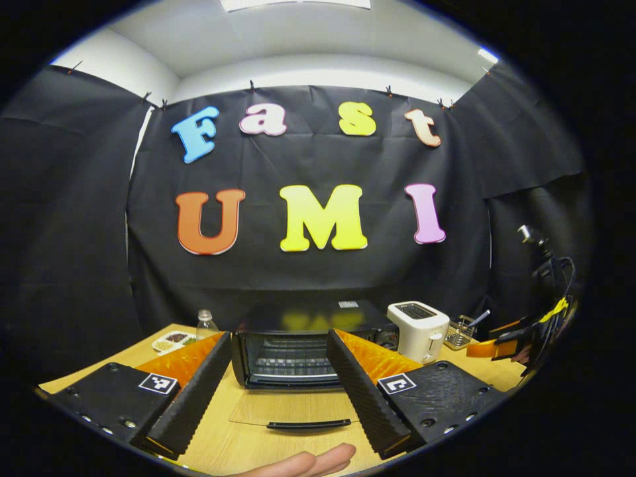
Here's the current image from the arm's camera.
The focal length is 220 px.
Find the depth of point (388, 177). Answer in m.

0.841

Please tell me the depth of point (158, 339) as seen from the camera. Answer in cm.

44.7

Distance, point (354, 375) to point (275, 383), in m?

0.376

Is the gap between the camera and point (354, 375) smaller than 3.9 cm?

no

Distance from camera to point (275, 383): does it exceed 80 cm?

no

